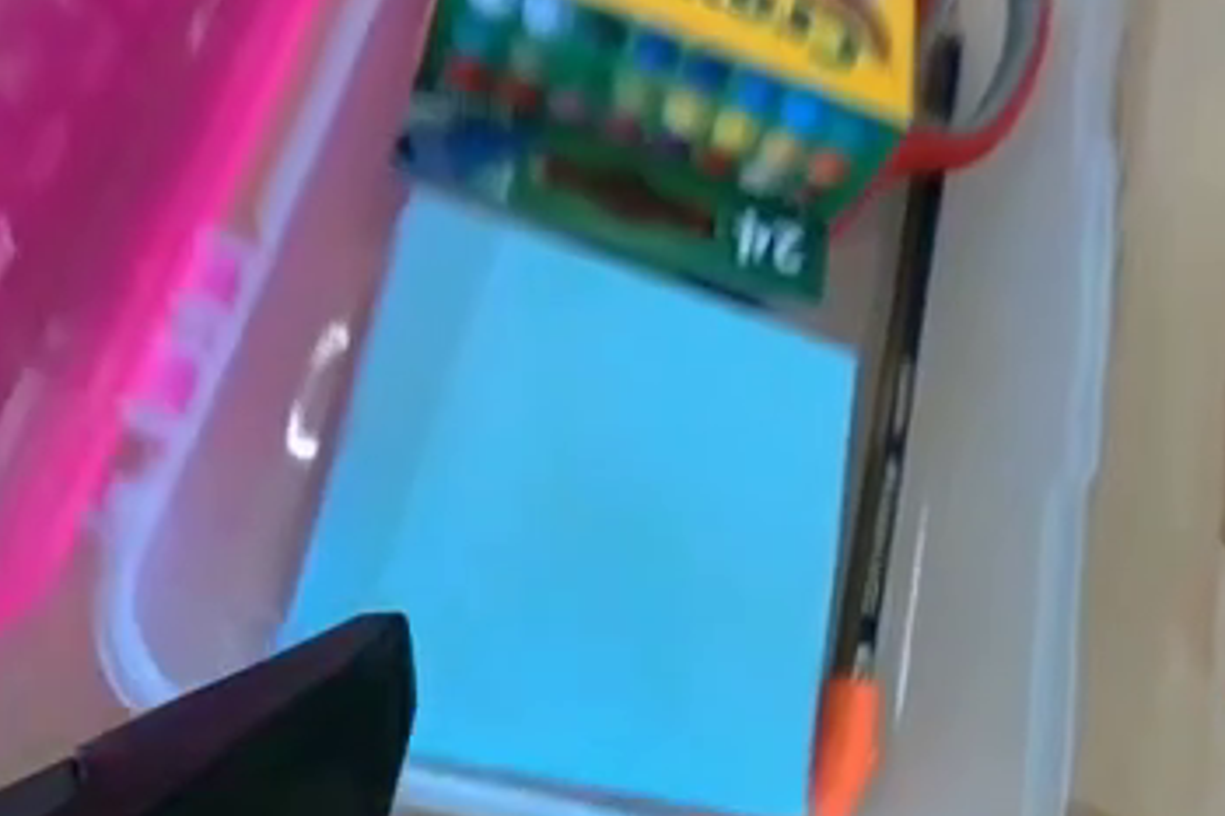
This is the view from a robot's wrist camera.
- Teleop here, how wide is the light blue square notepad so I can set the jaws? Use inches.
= 3.0
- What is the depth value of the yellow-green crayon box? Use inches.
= 6.8
